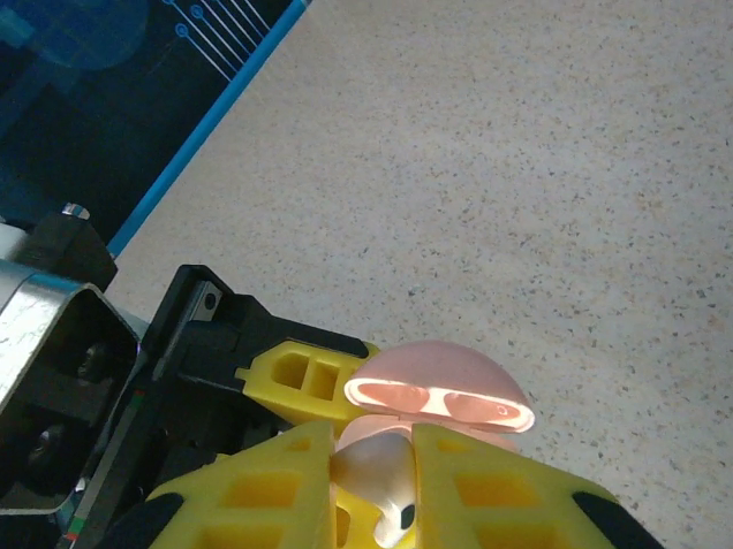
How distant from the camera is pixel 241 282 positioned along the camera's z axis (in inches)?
17.13

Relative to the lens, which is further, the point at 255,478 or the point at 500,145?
the point at 500,145

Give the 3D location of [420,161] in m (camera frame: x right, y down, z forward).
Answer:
(0.046, -0.096, 0.384)

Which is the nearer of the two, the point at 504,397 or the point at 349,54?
the point at 504,397

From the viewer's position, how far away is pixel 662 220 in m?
0.254

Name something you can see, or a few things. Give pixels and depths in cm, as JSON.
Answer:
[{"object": "pale whitish earbud", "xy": [384, 487], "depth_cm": 9.0}]

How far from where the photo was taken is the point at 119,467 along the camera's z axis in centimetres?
12.1

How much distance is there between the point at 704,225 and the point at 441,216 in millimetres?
162

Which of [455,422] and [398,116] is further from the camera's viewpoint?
[398,116]

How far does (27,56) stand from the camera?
0.556m

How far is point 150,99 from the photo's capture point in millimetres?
661

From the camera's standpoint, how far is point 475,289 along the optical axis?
0.296 metres

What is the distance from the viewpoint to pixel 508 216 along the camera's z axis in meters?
0.310

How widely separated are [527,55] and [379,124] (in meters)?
0.143

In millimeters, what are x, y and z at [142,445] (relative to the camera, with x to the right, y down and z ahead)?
(-62, 47, 123)

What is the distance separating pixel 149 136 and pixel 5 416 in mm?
694

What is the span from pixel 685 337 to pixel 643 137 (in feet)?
0.447

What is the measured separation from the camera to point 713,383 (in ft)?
0.673
